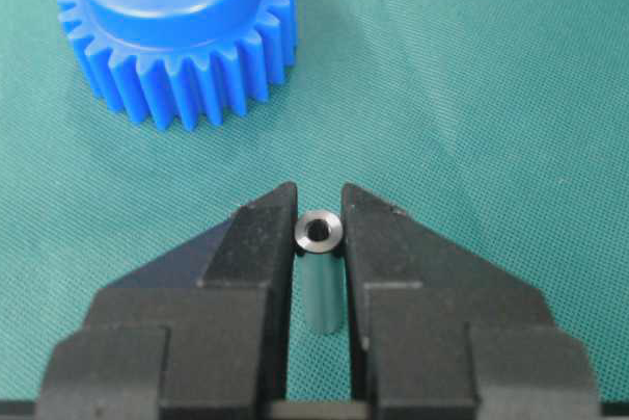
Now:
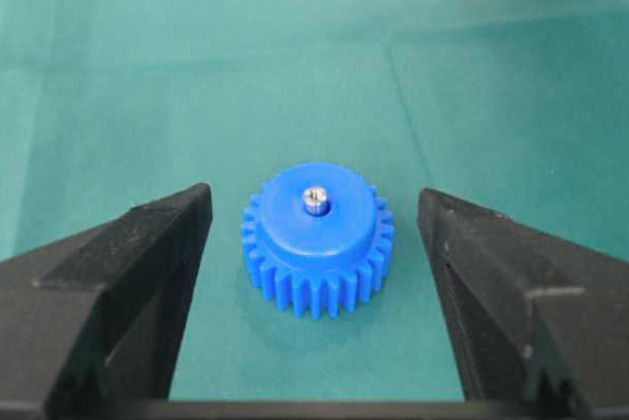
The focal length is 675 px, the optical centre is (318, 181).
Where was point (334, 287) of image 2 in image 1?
[203, 68]
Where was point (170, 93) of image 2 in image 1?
out of view
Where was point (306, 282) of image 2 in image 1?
[159, 64]
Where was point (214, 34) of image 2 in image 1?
out of view
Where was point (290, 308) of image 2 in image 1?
[150, 119]
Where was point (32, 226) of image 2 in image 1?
out of view
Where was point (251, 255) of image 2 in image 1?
[72, 36]
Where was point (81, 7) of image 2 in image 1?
out of view
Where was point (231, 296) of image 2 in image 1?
[61, 112]
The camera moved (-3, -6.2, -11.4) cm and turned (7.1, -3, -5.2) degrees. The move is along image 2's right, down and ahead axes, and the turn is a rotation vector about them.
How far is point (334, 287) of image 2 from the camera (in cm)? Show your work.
Same point in image 1: (203, 68)
Lens distortion: small
Without the rotation = (203, 68) rotated by (-7.1, 3, 5.2) degrees = (247, 145)
Disparity in y = 145 - 287 = -142 px
Pixels from centre = 145 - 181 = -36 px
Depth = (focal length × move down - pixels from centre × move ahead) / disparity = (675 × (-6.2) - (-36) × (-11.4)) / (-142) = (-4185 - 410.4) / (-142) = -4595.4 / (-142) = 32.4 cm
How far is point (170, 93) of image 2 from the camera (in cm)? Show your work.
Same point in image 1: out of view, so can't triangulate
Estimated depth ≈ 44.9 cm
